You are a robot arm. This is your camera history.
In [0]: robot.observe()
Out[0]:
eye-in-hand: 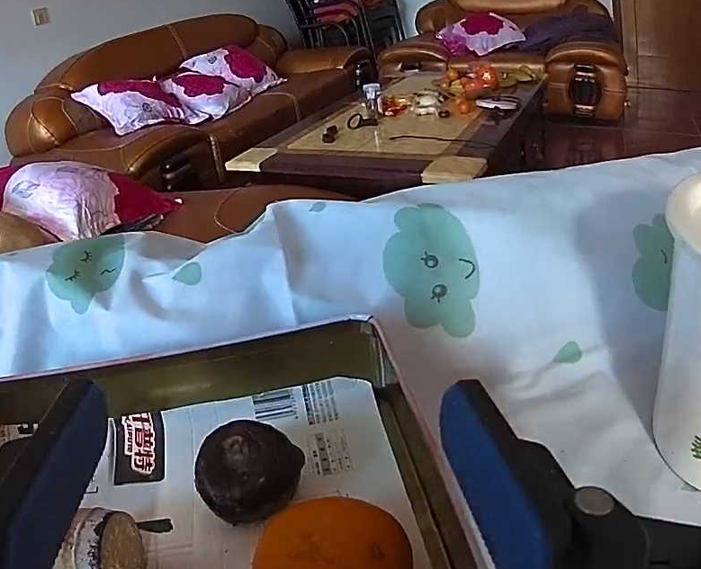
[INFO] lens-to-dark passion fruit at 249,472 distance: 18.5 cm
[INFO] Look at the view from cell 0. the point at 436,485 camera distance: 15.5 cm
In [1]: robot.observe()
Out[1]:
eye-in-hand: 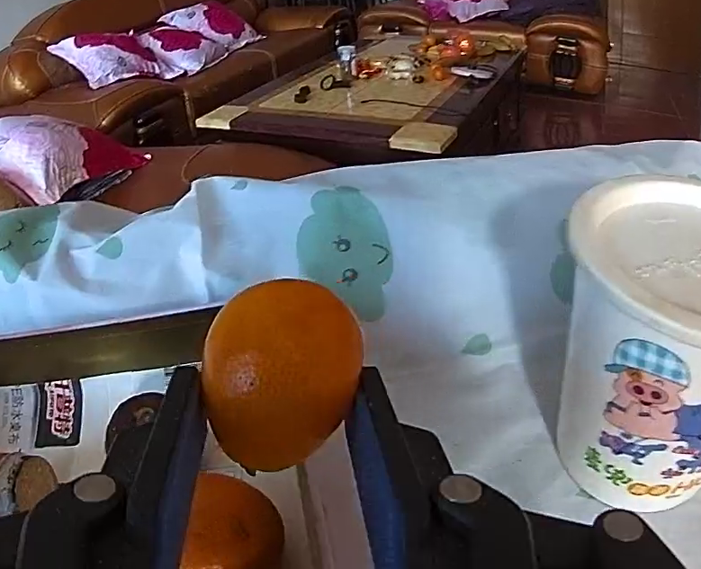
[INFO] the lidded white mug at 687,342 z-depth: 12.4 cm
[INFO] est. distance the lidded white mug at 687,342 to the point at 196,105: 230.3 cm
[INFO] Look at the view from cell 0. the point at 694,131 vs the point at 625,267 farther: The point at 694,131
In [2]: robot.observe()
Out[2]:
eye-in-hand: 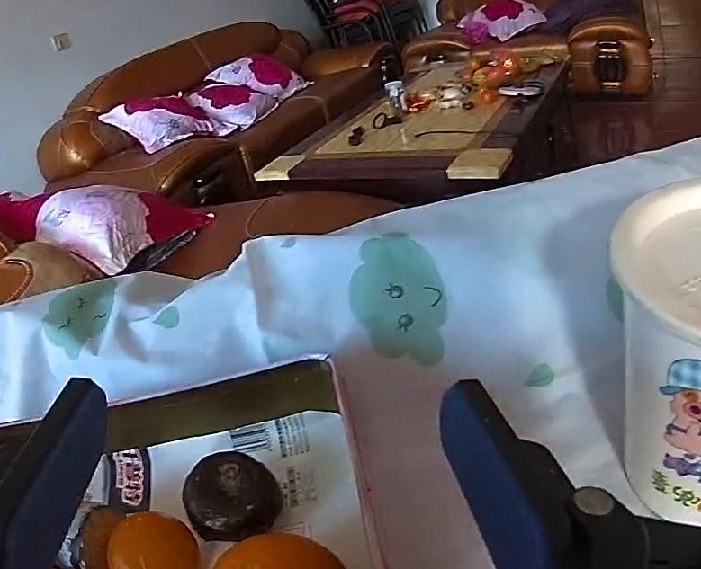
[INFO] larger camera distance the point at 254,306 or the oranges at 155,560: The point at 254,306
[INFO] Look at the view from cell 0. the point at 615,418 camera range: 21.1 cm
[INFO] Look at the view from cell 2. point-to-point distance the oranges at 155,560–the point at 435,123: 166.6 cm
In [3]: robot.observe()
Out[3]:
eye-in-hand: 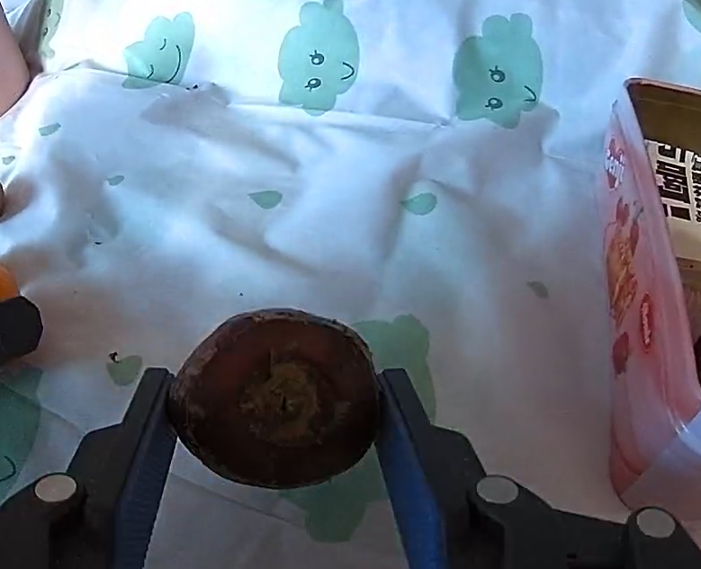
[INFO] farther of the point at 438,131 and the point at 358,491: The point at 438,131
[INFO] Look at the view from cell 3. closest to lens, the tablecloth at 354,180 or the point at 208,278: The point at 208,278
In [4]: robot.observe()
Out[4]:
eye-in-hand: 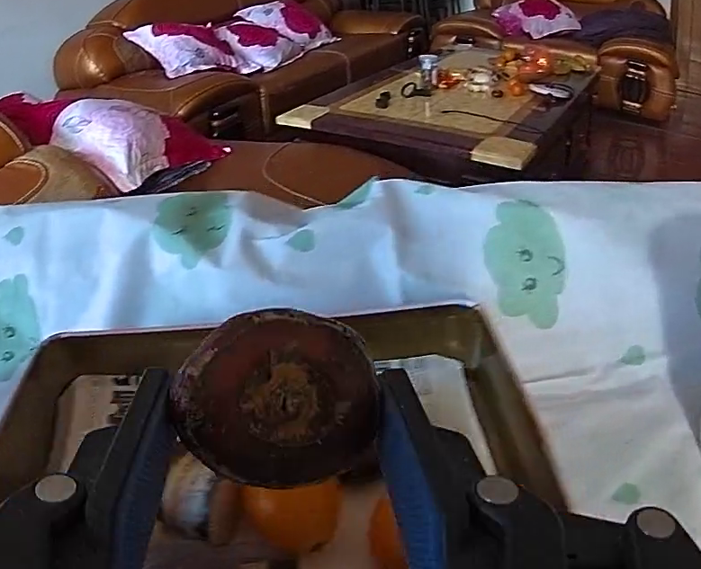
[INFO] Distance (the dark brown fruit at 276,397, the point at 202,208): 21.1 cm
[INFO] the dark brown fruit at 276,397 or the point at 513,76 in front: The dark brown fruit at 276,397
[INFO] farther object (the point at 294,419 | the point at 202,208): The point at 202,208
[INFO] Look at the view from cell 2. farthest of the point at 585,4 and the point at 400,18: The point at 400,18
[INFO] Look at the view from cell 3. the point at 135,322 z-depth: 17.5 cm
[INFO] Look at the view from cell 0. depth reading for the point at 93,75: 234.8 cm
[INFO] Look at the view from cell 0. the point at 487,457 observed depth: 9.1 cm
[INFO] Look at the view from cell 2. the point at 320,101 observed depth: 271.4 cm
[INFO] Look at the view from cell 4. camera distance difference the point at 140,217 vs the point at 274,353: 17.0 cm
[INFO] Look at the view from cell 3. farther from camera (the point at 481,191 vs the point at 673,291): The point at 481,191
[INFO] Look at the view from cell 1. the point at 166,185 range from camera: 134.2 cm
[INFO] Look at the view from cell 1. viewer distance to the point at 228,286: 24.7 cm
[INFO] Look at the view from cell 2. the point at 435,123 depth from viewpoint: 168.5 cm
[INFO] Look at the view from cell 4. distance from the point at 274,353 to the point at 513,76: 198.2 cm
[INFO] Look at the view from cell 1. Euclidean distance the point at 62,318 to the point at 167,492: 19.5 cm
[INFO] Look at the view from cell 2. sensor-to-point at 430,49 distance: 318.1 cm
